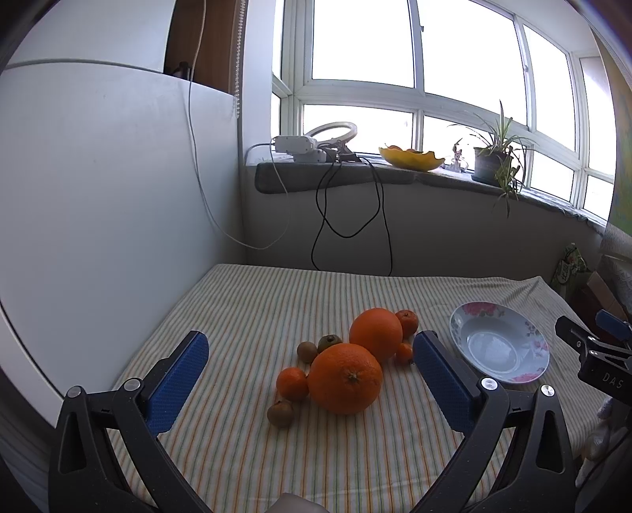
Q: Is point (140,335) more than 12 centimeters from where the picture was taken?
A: Yes.
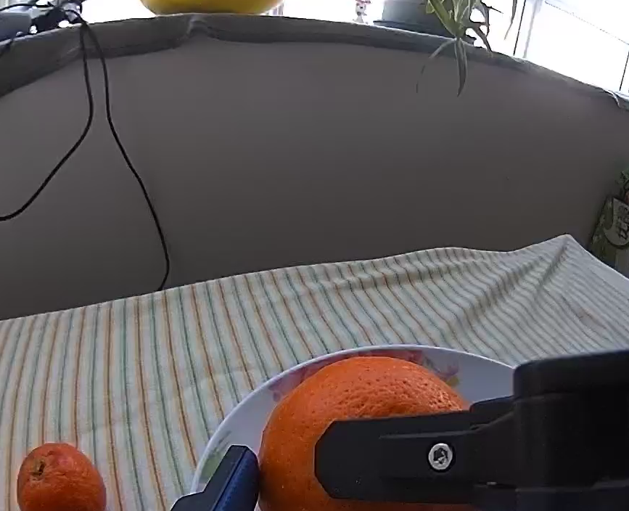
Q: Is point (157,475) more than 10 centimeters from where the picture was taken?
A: Yes.
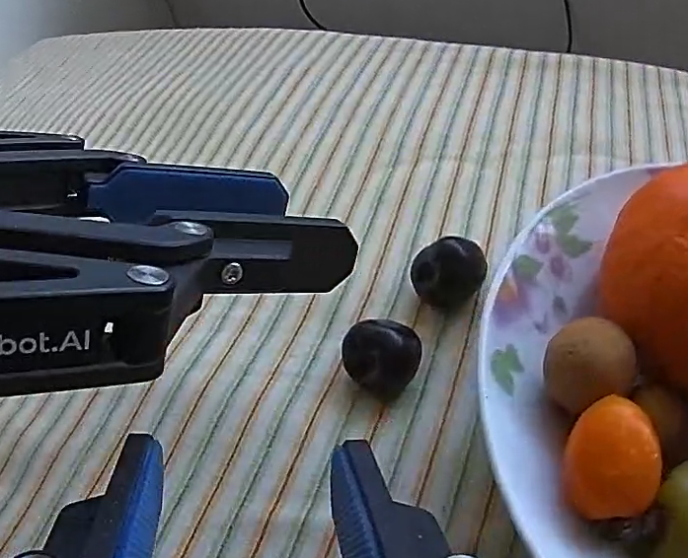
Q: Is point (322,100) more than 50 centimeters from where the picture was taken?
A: No.
